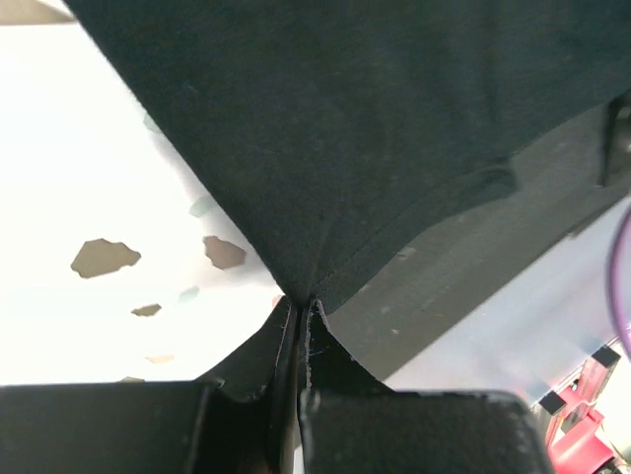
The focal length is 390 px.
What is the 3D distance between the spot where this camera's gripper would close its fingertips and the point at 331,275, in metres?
0.032

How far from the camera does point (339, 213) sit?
0.533 feet

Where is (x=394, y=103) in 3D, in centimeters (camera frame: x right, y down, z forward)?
(2.8, -5.2, 14.6)

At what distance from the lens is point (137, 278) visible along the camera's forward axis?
13.4 centimetres

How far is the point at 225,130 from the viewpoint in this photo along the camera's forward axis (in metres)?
0.122

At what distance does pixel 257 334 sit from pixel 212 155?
0.059m

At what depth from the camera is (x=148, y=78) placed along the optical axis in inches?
4.07

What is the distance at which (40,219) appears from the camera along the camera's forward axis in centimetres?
10.9

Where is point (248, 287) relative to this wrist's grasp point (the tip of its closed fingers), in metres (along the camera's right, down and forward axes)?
(-0.023, -0.004, 0.015)

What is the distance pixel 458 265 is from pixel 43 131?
8.24 inches

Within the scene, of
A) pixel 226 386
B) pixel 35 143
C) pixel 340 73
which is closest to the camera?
pixel 226 386

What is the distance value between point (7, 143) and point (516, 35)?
0.605ft

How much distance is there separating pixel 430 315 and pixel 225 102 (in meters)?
0.186

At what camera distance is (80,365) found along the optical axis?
14.2 centimetres

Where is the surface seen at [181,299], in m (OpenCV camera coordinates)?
(-0.054, 0.023, 0.149)

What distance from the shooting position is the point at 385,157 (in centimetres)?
15.8

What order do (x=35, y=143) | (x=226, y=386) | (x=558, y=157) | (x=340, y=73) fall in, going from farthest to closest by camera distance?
(x=558, y=157) > (x=340, y=73) > (x=35, y=143) > (x=226, y=386)

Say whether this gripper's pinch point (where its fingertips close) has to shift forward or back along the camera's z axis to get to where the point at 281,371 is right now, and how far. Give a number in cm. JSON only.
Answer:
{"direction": "back", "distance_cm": 6.8}

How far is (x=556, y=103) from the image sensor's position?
0.642 ft

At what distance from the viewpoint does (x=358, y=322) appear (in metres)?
0.211

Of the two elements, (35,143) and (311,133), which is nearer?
(35,143)

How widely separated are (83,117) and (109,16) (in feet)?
0.086

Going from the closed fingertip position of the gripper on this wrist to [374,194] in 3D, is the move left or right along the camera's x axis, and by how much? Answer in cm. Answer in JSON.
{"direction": "right", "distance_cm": 3.1}

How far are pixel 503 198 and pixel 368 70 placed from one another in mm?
125

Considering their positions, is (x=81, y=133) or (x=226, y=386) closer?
(x=226, y=386)

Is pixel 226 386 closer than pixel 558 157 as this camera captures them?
Yes

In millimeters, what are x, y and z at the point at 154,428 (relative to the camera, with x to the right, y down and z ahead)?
(-14, 15, 31)
